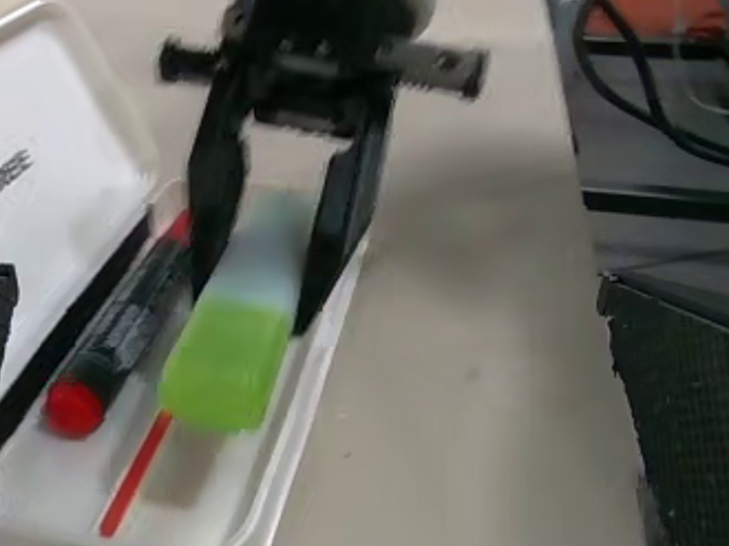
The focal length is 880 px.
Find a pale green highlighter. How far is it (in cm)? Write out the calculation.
Location: (228, 350)
Edges: (199, 300), (293, 323)
Span in the image = √((293 − 199)² + (323 − 300)²) = 97 px
Physical span ≈ 2.7 cm
Depth = focal length × physical span ÷ span in the image = 880 × 2.7 ÷ 97 = 24.5 cm
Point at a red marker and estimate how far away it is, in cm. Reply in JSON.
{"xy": [127, 337], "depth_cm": 26.8}
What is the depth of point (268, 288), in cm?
24.5
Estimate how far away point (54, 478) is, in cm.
23.4
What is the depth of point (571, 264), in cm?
32.6
